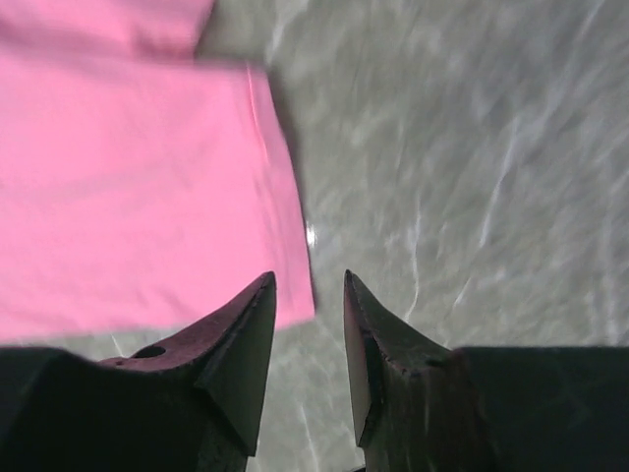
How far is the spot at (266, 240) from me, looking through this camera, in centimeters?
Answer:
Approximately 25.6cm.
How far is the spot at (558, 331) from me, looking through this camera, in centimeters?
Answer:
Approximately 27.6cm.
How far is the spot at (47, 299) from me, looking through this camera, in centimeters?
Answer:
Approximately 27.8cm.
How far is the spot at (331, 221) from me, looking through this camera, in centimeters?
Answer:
Approximately 25.0cm.
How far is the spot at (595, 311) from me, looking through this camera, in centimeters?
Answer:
Approximately 26.8cm.
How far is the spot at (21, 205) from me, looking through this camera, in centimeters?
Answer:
Approximately 25.2cm.
